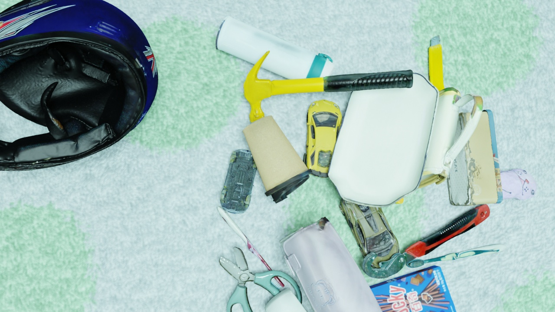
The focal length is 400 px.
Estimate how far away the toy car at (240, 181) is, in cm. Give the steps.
Opposite edges: (245, 149), (232, 213)
Actual size across the view ≈ 11.9 cm
Apparent size = √((245 − 232)² + (213 − 149)²) = 65 px
Depth = focal length × actual size ÷ apparent size = 400 × 11.9 ÷ 65 = 73.2 cm
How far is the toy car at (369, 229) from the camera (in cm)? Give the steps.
Opposite edges: (342, 199), (375, 267)
Actual size across the view ≈ 13.8 cm
Apparent size = √((375 − 342)² + (267 − 199)²) = 76 px
Depth = focal length × actual size ÷ apparent size = 400 × 13.8 ÷ 76 = 72.6 cm
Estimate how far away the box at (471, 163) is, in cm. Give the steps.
Opposite edges: (468, 112), (476, 205)
Actual size across the view ≈ 16.9 cm
Apparent size = √((476 − 468)² + (205 − 112)²) = 93 px
Depth = focal length × actual size ÷ apparent size = 400 × 16.9 ÷ 93 = 72.7 cm
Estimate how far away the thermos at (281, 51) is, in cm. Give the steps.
Opposite edges: (217, 32), (328, 75)
Actual size across the view ≈ 22.8 cm
Apparent size = √((328 − 217)² + (75 − 32)²) = 119 px
Depth = focal length × actual size ÷ apparent size = 400 × 22.8 ÷ 119 = 76.6 cm
